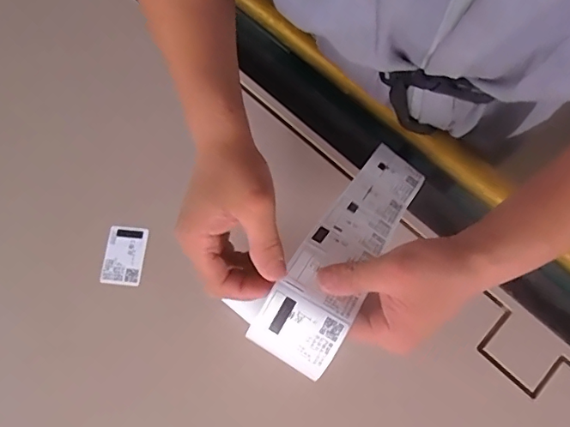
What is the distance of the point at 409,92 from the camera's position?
468 millimetres

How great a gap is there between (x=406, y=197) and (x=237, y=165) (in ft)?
0.778

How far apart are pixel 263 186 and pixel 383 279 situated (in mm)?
105

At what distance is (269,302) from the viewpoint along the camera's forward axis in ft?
1.164

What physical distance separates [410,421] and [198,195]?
60.9 cm

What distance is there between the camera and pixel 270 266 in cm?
35.0

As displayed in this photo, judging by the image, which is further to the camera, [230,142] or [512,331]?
[512,331]

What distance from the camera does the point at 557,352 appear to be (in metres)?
0.477

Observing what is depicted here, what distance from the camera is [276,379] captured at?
81.7 centimetres

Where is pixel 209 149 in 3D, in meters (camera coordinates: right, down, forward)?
(-0.055, -0.046, 0.352)

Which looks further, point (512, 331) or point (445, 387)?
point (445, 387)

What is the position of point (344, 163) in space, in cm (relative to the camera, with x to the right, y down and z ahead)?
(6.4, -5.5, 53.6)

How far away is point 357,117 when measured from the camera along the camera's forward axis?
0.654 metres

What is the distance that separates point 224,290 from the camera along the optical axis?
351 millimetres

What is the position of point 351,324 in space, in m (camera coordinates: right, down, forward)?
(0.047, 0.079, 0.350)

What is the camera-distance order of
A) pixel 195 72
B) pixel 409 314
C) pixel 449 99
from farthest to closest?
pixel 449 99
pixel 195 72
pixel 409 314

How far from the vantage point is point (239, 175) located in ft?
1.126

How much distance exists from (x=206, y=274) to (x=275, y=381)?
0.524 metres

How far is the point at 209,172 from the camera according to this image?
0.347m

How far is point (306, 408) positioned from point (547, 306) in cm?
43.1

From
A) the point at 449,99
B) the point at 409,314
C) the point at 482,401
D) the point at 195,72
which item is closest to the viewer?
the point at 409,314

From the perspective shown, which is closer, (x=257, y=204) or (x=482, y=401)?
(x=257, y=204)

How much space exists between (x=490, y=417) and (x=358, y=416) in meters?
0.199
